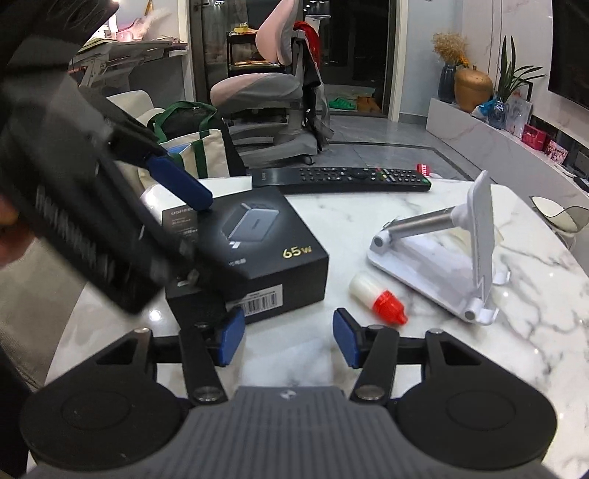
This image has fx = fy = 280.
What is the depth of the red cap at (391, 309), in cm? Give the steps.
Real size ≈ 1.7 cm
Edge pixels: (382, 319), (400, 302)
Apparent size = √((400 - 382)² + (319 - 302)²) = 25 px
Distance from the camera = focal length · real size / apparent size = 280 · 1.7 / 25 = 19.0 cm
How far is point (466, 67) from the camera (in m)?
1.395
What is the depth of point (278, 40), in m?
0.932
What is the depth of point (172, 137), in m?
0.784
